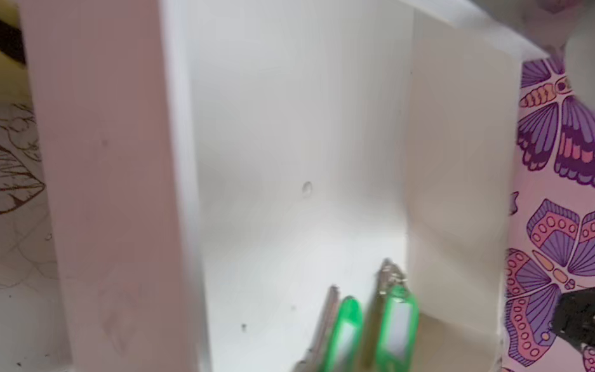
depth at point (x=374, y=322)	9.3 in
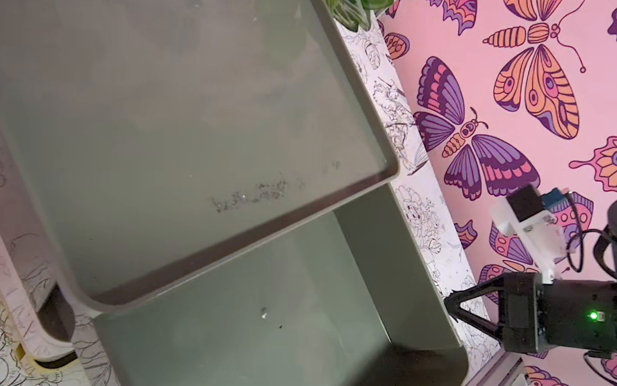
depth at point (x=333, y=381)	9.1 in
